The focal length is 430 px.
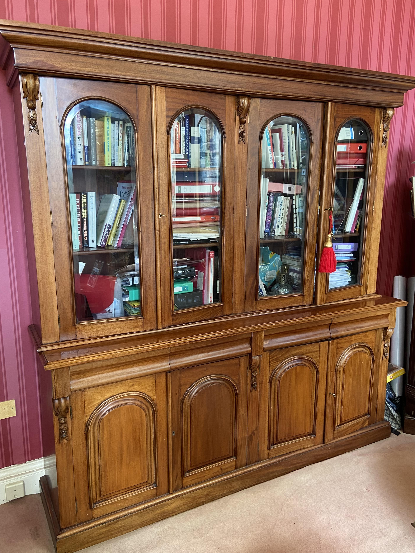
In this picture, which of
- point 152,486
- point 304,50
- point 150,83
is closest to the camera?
point 150,83

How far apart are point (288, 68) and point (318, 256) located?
0.89 metres

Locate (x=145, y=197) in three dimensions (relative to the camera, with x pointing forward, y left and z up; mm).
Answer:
(1748, 250, 318)

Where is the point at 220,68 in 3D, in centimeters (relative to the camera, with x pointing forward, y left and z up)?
(177, -5, 84)

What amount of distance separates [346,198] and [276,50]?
95 centimetres

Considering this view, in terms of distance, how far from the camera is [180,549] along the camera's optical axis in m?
1.85

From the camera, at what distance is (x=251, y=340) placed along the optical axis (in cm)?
208

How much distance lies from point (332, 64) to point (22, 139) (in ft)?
5.52

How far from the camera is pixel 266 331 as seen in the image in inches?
83.7

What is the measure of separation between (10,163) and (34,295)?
1.99ft

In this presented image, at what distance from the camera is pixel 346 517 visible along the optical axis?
2.06 metres

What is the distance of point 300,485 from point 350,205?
1490 mm

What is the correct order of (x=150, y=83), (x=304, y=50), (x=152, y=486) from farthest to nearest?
1. (x=304, y=50)
2. (x=152, y=486)
3. (x=150, y=83)

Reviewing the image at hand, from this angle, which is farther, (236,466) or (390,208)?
(390,208)

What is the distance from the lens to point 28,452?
2.18m

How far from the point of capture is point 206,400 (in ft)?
6.65

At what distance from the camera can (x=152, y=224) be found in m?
1.78

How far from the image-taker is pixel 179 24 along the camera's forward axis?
218 cm

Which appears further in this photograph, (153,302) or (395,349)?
(395,349)

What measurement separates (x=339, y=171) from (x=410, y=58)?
134cm

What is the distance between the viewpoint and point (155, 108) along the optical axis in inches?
66.8

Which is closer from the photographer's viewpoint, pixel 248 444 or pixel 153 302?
pixel 153 302

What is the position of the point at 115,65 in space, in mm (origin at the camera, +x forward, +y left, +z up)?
(1583, 336, 772)
